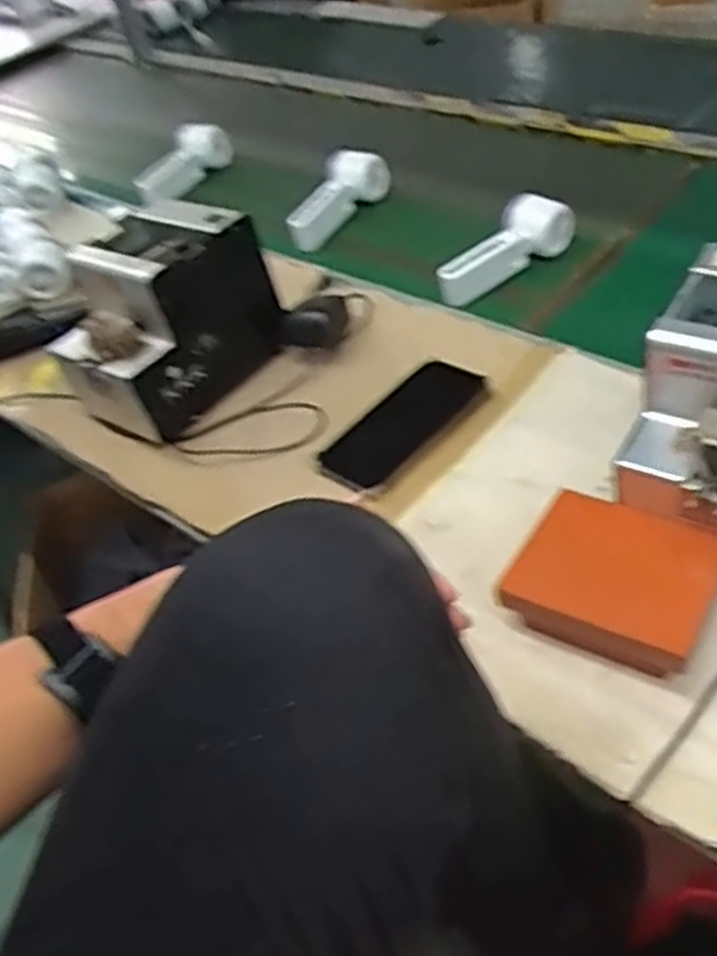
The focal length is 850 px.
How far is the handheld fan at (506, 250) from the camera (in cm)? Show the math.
Opposite edges: (438, 285), (573, 211)
Actual size parallel to the image plane: about 16.3 cm
Size in the image = sqrt((573 - 438)^2 + (285 - 211)^2) = 154 px
Depth = focal length * actual size / size in the image = 850 * 16.3 / 154 = 90.0 cm
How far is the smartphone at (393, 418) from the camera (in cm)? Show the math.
Opposite edges: (336, 481), (467, 370)
Actual size parallel to the image plane: about 15.0 cm
Size in the image = sqrt((467 - 336)^2 + (481 - 370)^2) = 172 px
Depth = focal length * actual size / size in the image = 850 * 15.0 / 172 = 74.1 cm
